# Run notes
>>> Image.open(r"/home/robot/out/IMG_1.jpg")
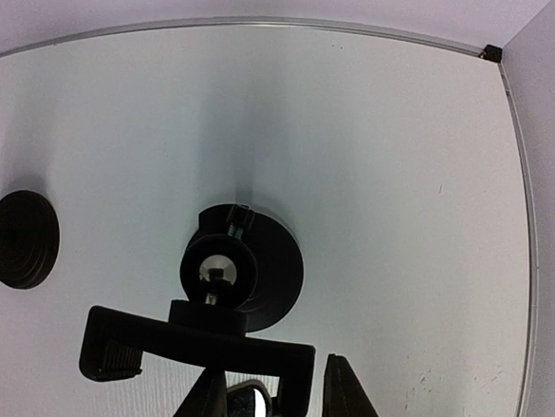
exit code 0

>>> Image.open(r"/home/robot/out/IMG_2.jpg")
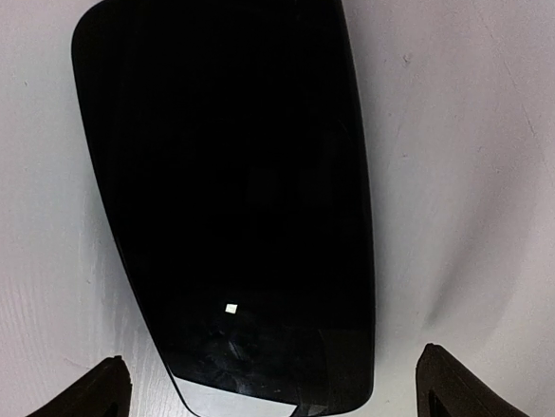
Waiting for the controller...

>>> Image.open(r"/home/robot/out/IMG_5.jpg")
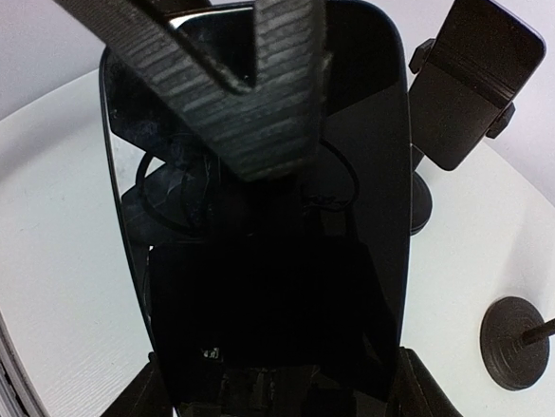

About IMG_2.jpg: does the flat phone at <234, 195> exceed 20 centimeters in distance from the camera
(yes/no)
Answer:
no
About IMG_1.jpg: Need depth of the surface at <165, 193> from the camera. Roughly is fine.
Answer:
Looking through the camera, the surface at <165, 193> is about 31 centimeters away.
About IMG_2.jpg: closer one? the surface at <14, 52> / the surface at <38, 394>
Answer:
Of the surface at <14, 52> and the surface at <38, 394>, nearest the camera position is the surface at <14, 52>.
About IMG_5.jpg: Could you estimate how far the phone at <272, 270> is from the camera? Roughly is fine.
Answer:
The camera is separated from the phone at <272, 270> by 8 centimeters.
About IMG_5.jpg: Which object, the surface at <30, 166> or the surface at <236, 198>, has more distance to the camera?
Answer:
Ranking the surface at <30, 166> and the surface at <236, 198> by depth, the farther comes out as the surface at <30, 166>.
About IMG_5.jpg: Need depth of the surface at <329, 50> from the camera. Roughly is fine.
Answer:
By my estimate, the surface at <329, 50> is 7 centimeters from the camera.
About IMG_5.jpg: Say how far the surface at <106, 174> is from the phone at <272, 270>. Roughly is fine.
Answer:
The vector from the surface at <106, 174> to the phone at <272, 270> has a length of 34 centimeters.
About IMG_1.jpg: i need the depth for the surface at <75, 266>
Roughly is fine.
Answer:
The surface at <75, 266> lies at roughly 29 centimeters from the camera.
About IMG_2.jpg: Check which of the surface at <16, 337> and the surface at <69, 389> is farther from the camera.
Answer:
Depth comparison of the surface at <16, 337> and the surface at <69, 389>: the farther is the surface at <16, 337>.
